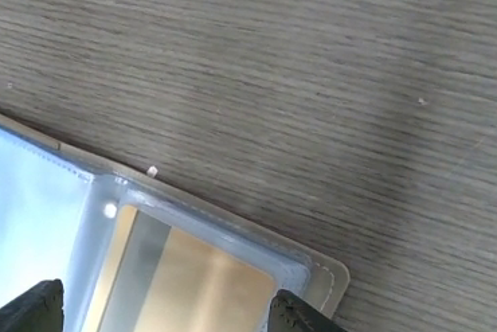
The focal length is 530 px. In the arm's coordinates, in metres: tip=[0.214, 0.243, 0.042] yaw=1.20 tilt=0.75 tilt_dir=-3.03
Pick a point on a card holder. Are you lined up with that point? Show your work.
Card holder: at (172, 280)
Where the gripper would land, going straight down: (191, 278)
Offset right in the picture ~ -0.007 m
Offset up in the picture ~ -0.002 m
Picture right, in the arm's axes = (cos(yaw), sin(yaw)) = (cos(1.20), sin(1.20)) = (0.362, 0.932)
Picture up, in the arm's axes = (-sin(yaw), cos(yaw)) = (-0.932, 0.362)
Move = offset right * picture right + offset up * picture up = -0.007 * (0.362, 0.932) + (-0.002) * (-0.932, 0.362) = (-0.001, -0.007) m
Goal = tip + move = (0.214, 0.243) + (-0.001, -0.007) = (0.213, 0.236) m
Length of the move = sqrt((-0.001)**2 + (-0.007)**2) = 0.007 m
Lined up (within 0.02 m)? 0.007 < 0.02, so yes
